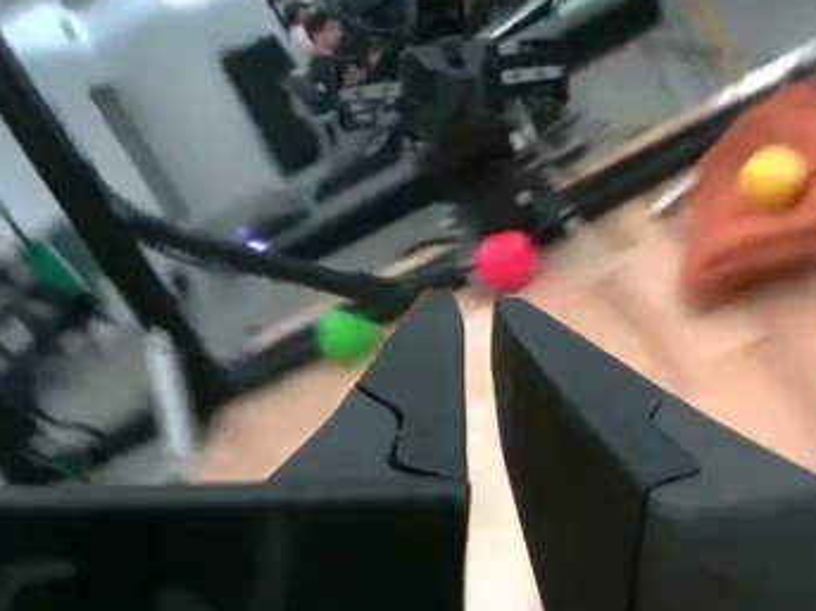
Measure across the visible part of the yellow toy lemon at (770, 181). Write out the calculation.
True size ≈ 5.1 cm
Endpoints: (754, 207), (792, 150)
Size in pixels = √((792 − 754)² + (207 − 150)²) = 69 px
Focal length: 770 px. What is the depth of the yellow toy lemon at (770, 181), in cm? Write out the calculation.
Distance from the camera = focal length × true size ÷ size in pixels = 770 × 5.1 ÷ 69 = 56.9 cm
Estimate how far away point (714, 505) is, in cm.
5.1
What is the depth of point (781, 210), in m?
0.520
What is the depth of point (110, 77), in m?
4.205
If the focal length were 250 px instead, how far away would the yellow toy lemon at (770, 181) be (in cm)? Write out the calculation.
Distance from the camera = focal length × true size ÷ size in pixels = 250 × 5.1 ÷ 69 = 18.5 cm
